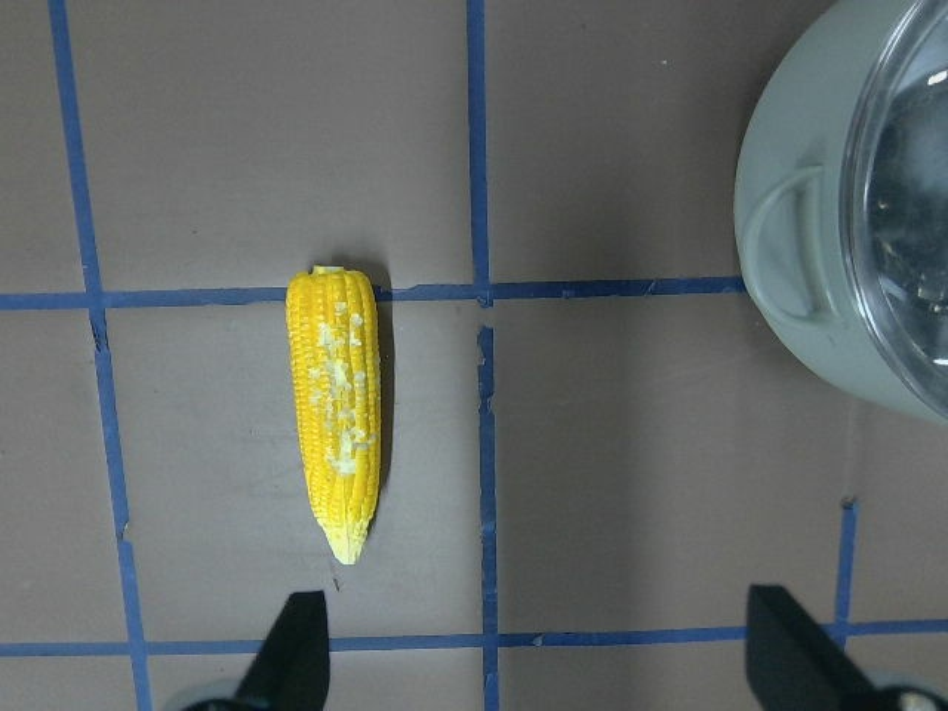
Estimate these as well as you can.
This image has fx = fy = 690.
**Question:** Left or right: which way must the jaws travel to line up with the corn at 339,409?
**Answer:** The corn at 339,409 lies to the gripper's left.

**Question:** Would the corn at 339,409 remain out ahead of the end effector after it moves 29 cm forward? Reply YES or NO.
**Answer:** NO.

